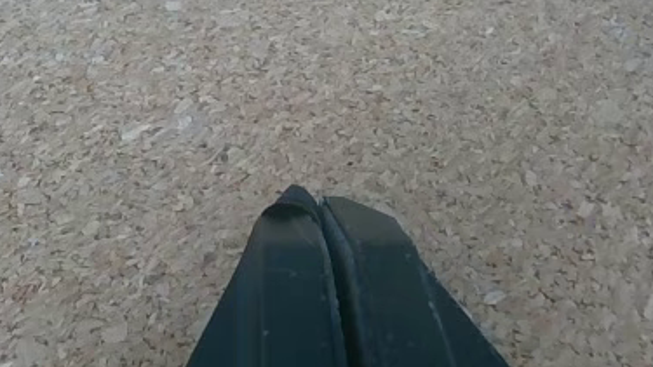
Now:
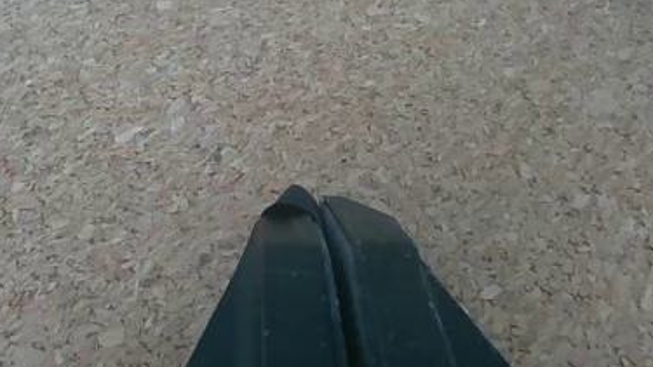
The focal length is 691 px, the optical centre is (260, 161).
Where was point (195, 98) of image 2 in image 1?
[203, 98]
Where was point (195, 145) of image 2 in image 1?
[202, 144]
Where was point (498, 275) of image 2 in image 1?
[502, 281]
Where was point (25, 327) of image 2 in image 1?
[28, 321]
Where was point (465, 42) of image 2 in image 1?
[472, 50]
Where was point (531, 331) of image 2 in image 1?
[535, 337]
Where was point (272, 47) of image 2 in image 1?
[280, 50]
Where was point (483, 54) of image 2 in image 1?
[490, 62]
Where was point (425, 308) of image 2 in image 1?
on the gripper
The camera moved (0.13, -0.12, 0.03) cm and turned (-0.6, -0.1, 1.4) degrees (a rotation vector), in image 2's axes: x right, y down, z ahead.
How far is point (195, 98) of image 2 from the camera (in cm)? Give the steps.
Same point in image 1: (203, 98)
Lens distortion: small
With the camera's turn undone = (203, 98) rotated by (0.6, 0.1, -1.4) degrees = (203, 92)
Disparity in x = 203 - 195 = 8 px, too small to triangulate
Depth by eye: about 12.5 cm
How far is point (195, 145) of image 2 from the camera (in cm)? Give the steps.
Same point in image 1: (202, 144)
Lens distortion: small
With the camera's turn undone = (202, 144) rotated by (0.6, 0.1, -1.4) degrees = (203, 138)
Disparity in x = 203 - 195 = 8 px, too small to triangulate
Depth by eye: about 11.8 cm
